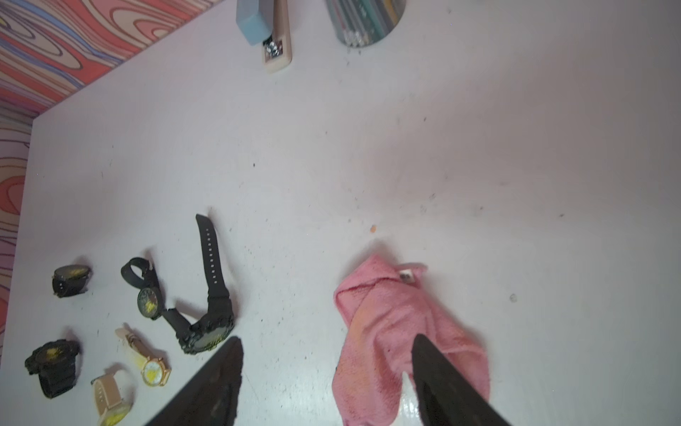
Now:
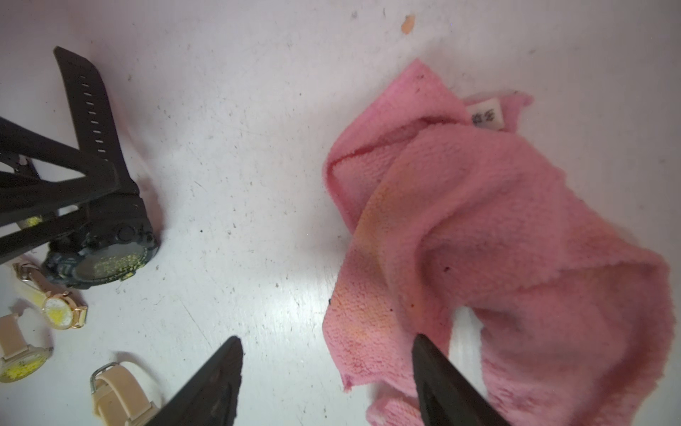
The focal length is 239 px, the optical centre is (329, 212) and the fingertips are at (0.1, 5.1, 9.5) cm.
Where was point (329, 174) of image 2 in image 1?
[336, 298]
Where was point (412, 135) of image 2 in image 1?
[373, 284]
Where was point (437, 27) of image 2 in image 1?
[386, 231]
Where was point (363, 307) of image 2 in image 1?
[354, 372]
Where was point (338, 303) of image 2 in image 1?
[341, 369]
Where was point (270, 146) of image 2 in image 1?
[306, 275]
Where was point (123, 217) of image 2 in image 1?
[223, 311]
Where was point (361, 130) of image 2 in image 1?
[351, 281]
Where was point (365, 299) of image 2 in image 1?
[355, 367]
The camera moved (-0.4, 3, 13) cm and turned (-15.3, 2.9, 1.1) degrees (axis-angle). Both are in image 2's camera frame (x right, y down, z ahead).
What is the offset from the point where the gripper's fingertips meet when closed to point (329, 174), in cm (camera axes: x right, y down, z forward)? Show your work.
Same point in image 1: (336, 298)
Lens distortion: small, but non-square pixels can throw off triangulation
Estimated depth ≈ 12.1 cm
Right of the camera = (x - centre x) × depth / focal length = (329 - 329) × 12.1 / 239 = 0.0 cm
Down from the camera = (y - centre y) × depth / focal length = (174 - 212) × 12.1 / 239 = -1.9 cm
Offset = (right, down, depth) - fingertips = (0.0, -1.9, 12.1) - (0.1, 5.1, 9.5) = (-0.1, -7.0, 2.6) cm
Between the fingers? no
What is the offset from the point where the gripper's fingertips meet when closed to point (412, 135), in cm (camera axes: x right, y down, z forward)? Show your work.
Same point in image 1: (373, 284)
Lens distortion: small, but non-square pixels can throw off triangulation
Estimated depth ≈ 10.3 cm
Right of the camera ≈ 3.6 cm
Down from the camera ≈ -3.1 cm
Offset = (right, down, depth) - fingertips = (3.6, -3.1, 10.3) - (0.1, 5.1, 9.5) = (3.5, -8.2, 0.8) cm
Between the fingers? no
